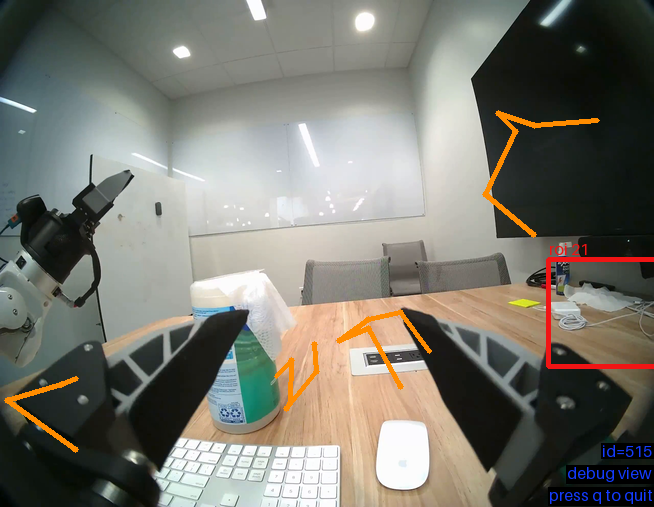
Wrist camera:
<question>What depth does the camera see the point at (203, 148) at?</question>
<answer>Measured from the camera, the point at (203, 148) is 2.91 m away.</answer>
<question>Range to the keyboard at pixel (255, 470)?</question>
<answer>The keyboard at pixel (255, 470) is at a depth of 0.23 m.</answer>
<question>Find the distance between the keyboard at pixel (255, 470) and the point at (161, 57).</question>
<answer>Taking depth into account, the keyboard at pixel (255, 470) and the point at (161, 57) are 3.31 m apart.</answer>
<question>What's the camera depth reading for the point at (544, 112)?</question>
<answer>In this image, the depth of the point at (544, 112) is roughly 0.79 m.</answer>
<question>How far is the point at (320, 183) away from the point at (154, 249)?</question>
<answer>The segment joining the point at (320, 183) and the point at (154, 249) has a length of 1.82 m.</answer>
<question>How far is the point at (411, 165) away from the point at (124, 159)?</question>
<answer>Going straight from the point at (411, 165) to the point at (124, 159) covers 3.00 m.</answer>
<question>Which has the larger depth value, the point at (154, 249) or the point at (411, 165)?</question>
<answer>Seen from the camera, of the point at (154, 249) and the point at (411, 165) the further one is the point at (411, 165).</answer>
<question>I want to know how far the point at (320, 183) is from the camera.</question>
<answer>The camera is separated from the point at (320, 183) by 2.80 m.</answer>
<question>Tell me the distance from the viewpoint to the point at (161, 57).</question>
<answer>Looking through the camera, the point at (161, 57) is about 2.12 m away.</answer>
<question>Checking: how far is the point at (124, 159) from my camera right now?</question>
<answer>The point at (124, 159) lies at roughly 2.16 m from the camera.</answer>
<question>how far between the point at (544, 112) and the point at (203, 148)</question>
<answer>The actual distance between the point at (544, 112) and the point at (203, 148) is close to 3.24 m.</answer>
